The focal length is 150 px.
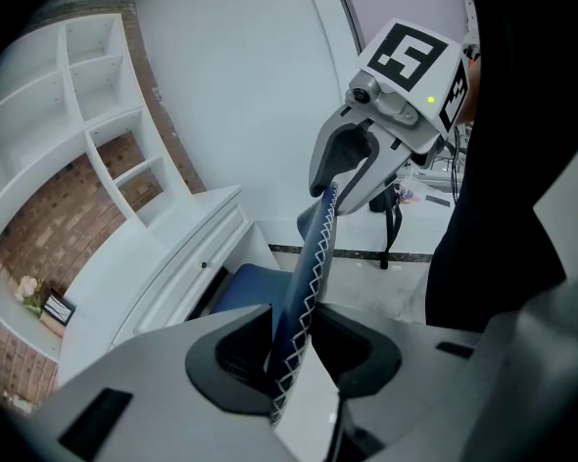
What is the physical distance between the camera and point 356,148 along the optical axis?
0.17 metres

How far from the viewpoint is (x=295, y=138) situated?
0.65 m

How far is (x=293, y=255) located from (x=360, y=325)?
1.13 m

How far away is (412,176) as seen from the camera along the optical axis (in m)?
0.70

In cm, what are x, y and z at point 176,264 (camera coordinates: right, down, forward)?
(-29.6, 8.8, 32.9)

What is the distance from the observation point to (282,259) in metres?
1.19

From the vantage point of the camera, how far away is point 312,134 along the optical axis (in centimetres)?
61.0

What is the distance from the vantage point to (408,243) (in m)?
0.78

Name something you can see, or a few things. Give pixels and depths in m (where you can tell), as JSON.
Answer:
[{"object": "blue seat", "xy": [241, 284]}, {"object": "small plant", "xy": [28, 295]}, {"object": "white desk", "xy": [178, 263], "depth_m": 0.334}]

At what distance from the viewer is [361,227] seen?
0.83 meters

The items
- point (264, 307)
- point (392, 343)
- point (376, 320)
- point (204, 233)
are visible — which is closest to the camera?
point (392, 343)

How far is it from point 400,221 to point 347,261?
1.510 feet

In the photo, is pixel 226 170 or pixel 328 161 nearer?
pixel 328 161

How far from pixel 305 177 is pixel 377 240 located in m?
0.59

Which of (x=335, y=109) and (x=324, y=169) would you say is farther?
(x=335, y=109)

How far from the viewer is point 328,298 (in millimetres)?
862

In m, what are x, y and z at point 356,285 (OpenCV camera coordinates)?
(0.434, 0.352, 0.871)

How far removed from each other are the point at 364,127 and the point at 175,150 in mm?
1204
